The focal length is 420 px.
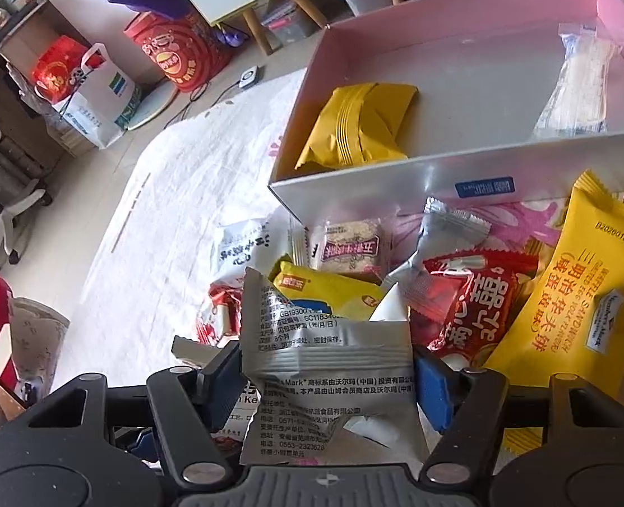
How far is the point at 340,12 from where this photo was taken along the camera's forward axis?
108.8cm

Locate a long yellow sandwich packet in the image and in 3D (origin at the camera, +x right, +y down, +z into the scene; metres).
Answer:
[601, 298], at (0.098, 0.015, 0.116)

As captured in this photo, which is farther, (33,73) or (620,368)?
(33,73)

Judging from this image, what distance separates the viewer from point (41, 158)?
1.890m

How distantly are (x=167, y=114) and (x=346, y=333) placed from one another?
4.815ft

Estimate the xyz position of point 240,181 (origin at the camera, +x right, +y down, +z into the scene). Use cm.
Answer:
(-6.2, -6.2, 35.5)

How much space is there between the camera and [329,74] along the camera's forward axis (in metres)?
0.319

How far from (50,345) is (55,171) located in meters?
1.835

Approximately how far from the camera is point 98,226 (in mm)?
1252

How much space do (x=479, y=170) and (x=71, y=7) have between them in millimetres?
1855

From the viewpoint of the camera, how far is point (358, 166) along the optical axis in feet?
0.706

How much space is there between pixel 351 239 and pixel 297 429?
13.2 cm

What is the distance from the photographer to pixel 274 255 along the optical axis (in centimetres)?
27.3

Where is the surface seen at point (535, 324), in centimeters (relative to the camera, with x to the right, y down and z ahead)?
(8.2, 2.6, 13.5)

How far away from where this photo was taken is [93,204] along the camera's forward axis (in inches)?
53.64

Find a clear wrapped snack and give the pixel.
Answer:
[580, 91]

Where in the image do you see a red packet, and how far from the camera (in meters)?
[473,309], 0.160 meters

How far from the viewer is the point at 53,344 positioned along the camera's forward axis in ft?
1.575

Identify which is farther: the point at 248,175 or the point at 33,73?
the point at 33,73

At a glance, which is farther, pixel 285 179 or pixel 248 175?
pixel 248 175
